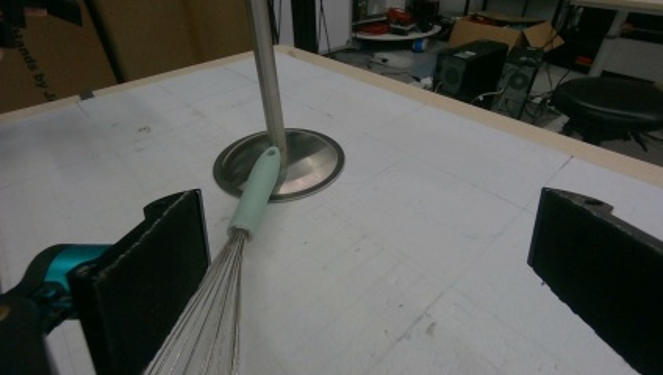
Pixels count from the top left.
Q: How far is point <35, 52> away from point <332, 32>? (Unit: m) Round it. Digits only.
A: 1.8
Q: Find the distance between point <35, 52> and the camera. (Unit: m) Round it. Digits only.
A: 1.5
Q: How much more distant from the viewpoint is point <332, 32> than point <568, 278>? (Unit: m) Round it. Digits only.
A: 2.5
